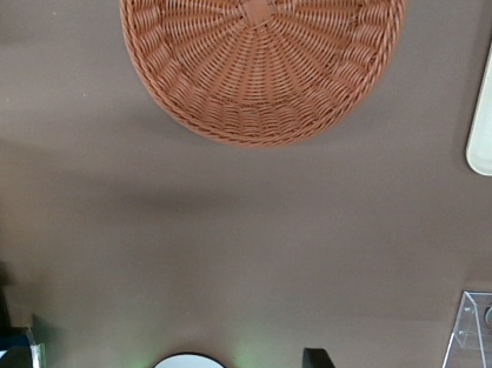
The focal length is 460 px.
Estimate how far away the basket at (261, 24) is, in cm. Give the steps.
Physical size: about 28.7 cm
Edge pixels: (124, 33), (399, 33)
Size in pixels = 399 - 124 = 275 px
Distance = focal length * physical size / size in pixels = 460 * 28.7 / 275 = 48.0 cm
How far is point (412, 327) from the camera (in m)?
0.69
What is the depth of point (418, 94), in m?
0.55
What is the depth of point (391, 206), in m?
0.61
